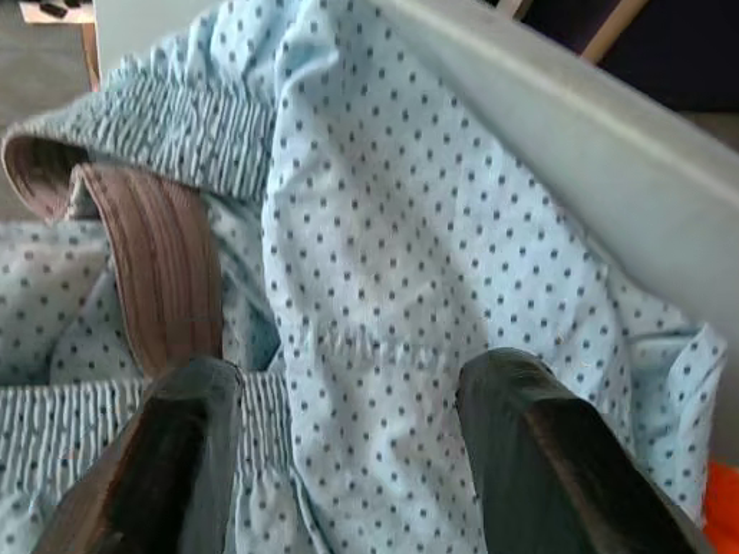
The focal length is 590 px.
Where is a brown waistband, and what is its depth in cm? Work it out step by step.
Location: (164, 280)
Endpoints: (116, 272), (214, 240)
Size in pixels = sqrt((214 - 116)^2 + (272 - 240)^2) = 103 px
Physical size ≈ 3.0 cm
Depth = focal length * physical size / size in pixels = 590 * 3.0 / 103 = 17.2 cm
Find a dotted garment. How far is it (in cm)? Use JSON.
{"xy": [419, 287], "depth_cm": 16.3}
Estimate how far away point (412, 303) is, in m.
0.162
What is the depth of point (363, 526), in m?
0.157
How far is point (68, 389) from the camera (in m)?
0.149
